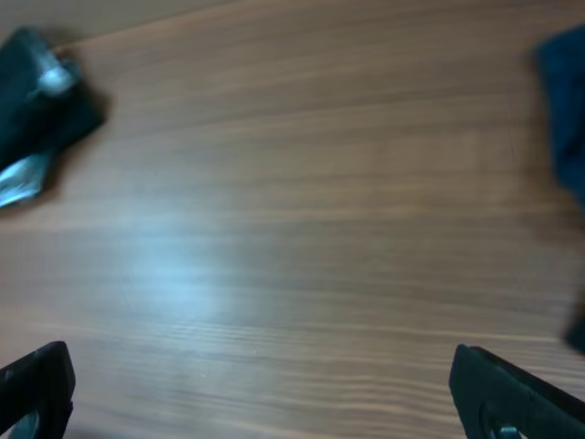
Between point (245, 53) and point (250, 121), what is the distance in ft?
0.41

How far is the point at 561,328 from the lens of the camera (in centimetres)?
36.7

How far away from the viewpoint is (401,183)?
454 mm

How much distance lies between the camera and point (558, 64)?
422mm

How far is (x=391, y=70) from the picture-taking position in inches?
19.95

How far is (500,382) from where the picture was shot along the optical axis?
0.08 meters

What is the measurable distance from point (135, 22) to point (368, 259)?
580 mm

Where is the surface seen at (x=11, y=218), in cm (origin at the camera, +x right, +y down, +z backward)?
(-45.7, -0.1, -61.4)

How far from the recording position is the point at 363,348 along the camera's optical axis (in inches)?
16.01

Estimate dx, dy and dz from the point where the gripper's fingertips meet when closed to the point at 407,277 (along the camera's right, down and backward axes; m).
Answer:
(0.125, 0.026, -0.324)

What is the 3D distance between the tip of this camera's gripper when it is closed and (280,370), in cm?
35.0

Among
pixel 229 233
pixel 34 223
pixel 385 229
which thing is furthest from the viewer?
pixel 34 223

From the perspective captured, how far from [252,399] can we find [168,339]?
127 mm

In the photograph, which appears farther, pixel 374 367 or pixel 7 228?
pixel 7 228

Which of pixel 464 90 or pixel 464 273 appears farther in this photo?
pixel 464 90

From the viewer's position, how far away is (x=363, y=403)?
0.39m

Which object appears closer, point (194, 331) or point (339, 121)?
point (194, 331)

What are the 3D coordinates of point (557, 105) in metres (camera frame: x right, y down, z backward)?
(0.266, -0.115, -0.409)

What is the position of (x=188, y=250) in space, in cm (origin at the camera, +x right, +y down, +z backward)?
(-13.4, 4.0, -50.2)

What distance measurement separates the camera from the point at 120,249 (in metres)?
0.53

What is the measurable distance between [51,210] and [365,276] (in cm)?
48.8

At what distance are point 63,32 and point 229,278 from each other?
1.930 feet

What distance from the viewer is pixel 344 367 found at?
0.41 m

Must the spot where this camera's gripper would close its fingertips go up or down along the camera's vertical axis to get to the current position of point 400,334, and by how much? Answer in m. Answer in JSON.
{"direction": "down", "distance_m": 0.081}

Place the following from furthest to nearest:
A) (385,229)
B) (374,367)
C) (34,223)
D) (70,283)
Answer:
(34,223)
(70,283)
(385,229)
(374,367)

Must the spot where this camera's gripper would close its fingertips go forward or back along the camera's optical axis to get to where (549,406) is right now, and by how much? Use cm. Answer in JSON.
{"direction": "back", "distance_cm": 2.8}

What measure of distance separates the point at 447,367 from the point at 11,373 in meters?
0.39
